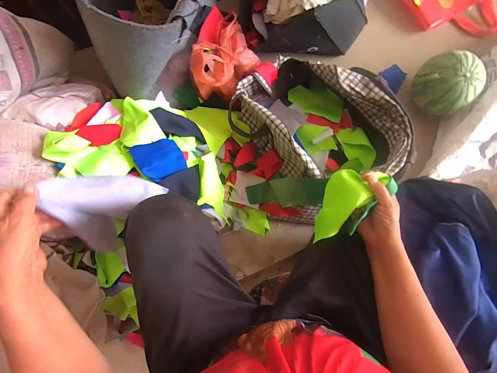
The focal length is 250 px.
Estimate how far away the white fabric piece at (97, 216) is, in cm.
37.9
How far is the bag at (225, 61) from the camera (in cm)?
69.4
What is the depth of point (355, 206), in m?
0.425
